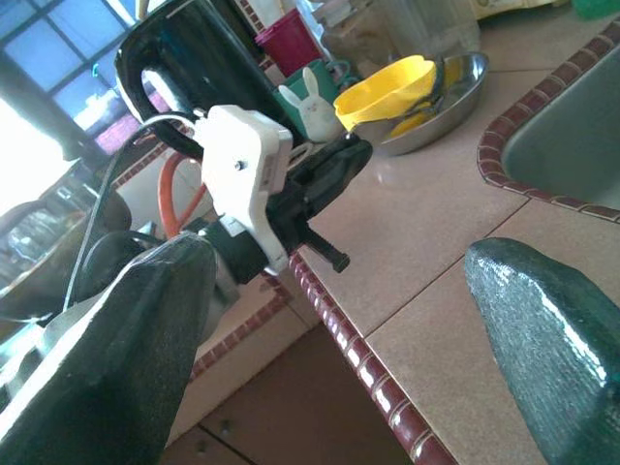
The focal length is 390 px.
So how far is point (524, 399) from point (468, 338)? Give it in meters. About 0.127 m apart.
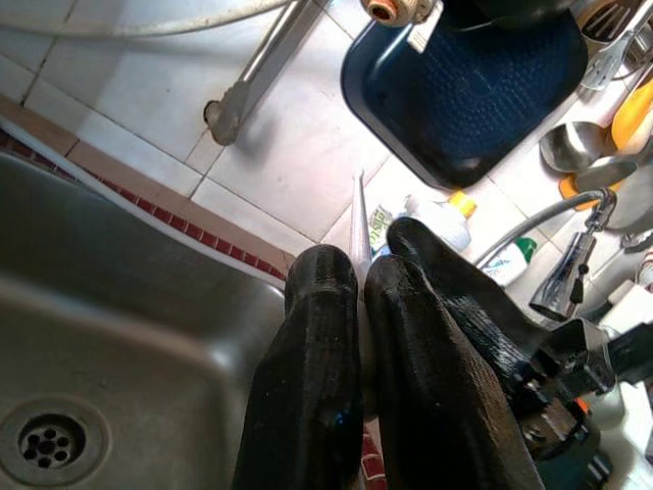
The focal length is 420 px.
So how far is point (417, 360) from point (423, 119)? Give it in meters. About 0.476 m apart.
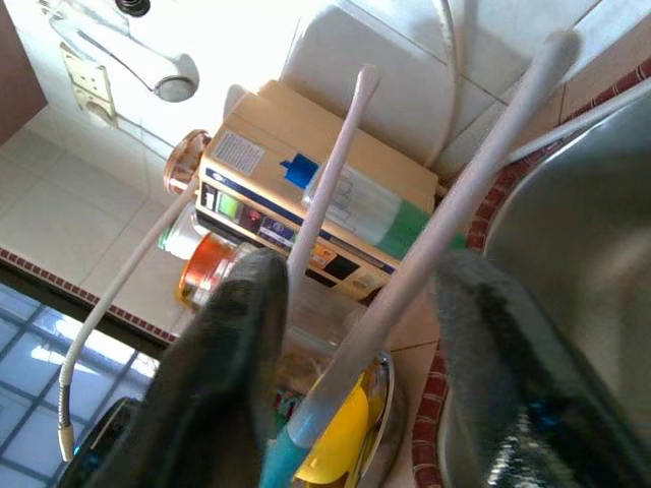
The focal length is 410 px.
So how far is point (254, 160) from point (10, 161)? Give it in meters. About 0.990 m apart.
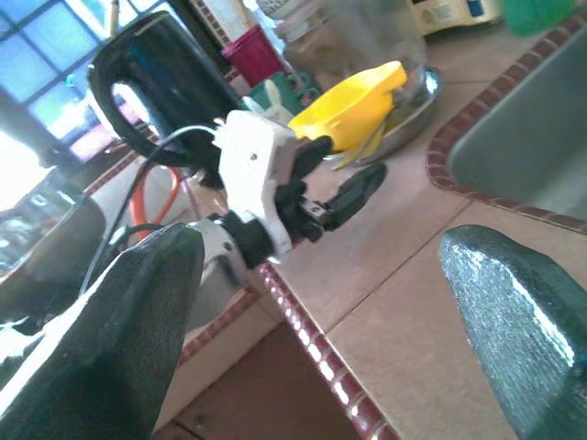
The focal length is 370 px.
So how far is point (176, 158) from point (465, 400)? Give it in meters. About 0.463 m apart.
